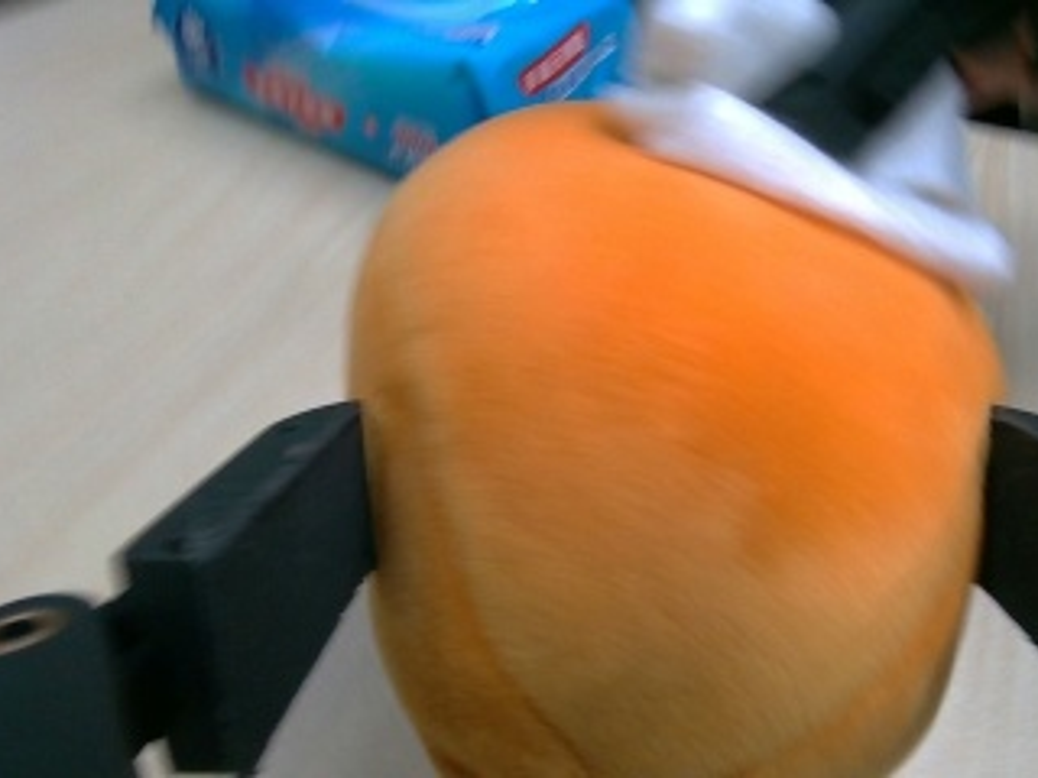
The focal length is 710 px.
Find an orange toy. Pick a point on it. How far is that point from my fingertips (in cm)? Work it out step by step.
Where the fingertips would meet: pixel (663, 436), depth: about 11.4 cm
Orange toy: pixel (676, 387), depth: about 7.3 cm
Ahead = object depth - fingertip depth = 7.3 - 11.4 = -4.1 cm
Right of the fingertips: about -0.2 cm
Down from the fingertips: about -0.8 cm
Distance = sqrt(ahead^2 + right^2 + down^2) = sqrt((-4.1)^2 + (-0.2)^2 + (-0.8)^2) = 4.2 cm
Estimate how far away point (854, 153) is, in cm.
10.4
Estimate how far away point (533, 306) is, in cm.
7.6
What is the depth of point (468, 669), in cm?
7.3
